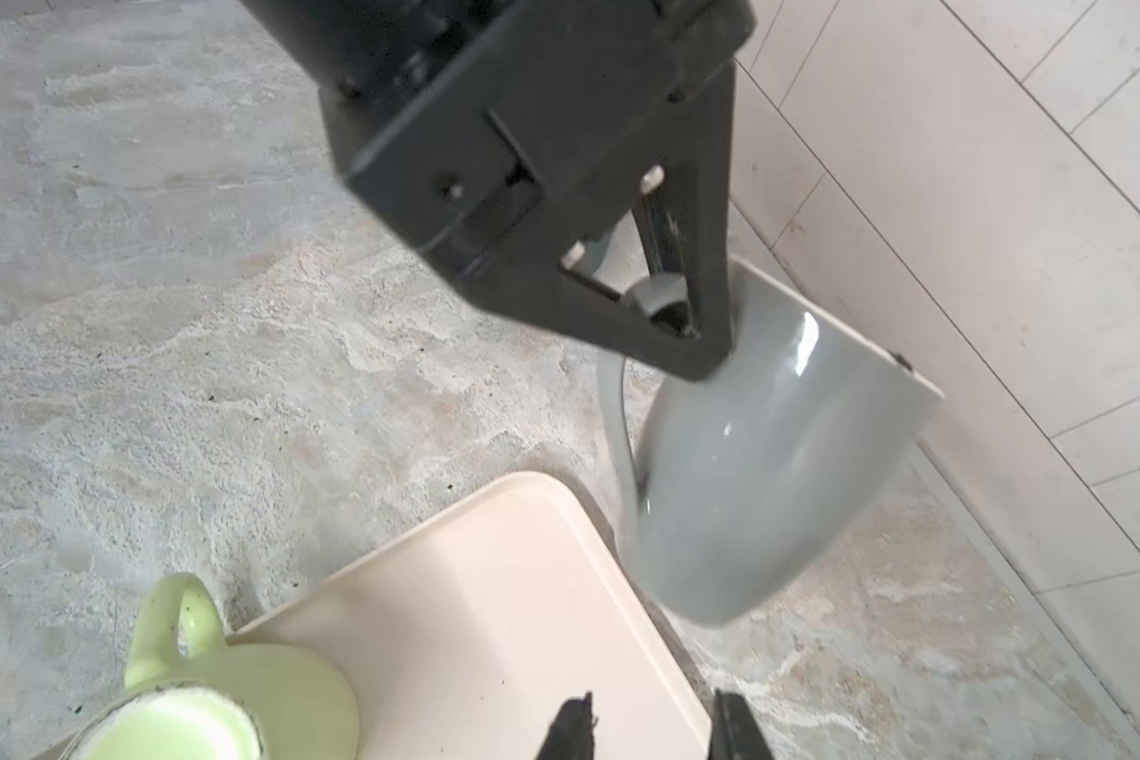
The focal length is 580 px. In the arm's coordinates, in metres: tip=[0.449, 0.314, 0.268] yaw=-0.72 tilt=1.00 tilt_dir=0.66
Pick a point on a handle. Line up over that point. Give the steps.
Handle: pixel (175, 608)
Going straight down, the gripper lands at: (506, 742)
Offset right in the image ≈ -0.135 m
Offset up in the image ≈ 0.042 m
Image right, in the arm's axes = (cos(yaw), sin(yaw)) = (cos(-0.72), sin(-0.72)) = (0.752, -0.659)
Image up, in the arm's axes = (-sin(yaw), cos(yaw)) = (0.659, 0.752)
Move = offset right × image right + offset up × image up = -0.135 × (0.752, -0.659) + 0.042 × (0.659, 0.752) = (-0.074, 0.121) m
New position = tip + move = (0.449, 0.314) + (-0.074, 0.121) = (0.375, 0.435) m
Length of the move = √((-0.074)² + 0.121²) = 0.142 m
Lined up already (within 0.02 m)? 0.142 ≥ 0.02, so no
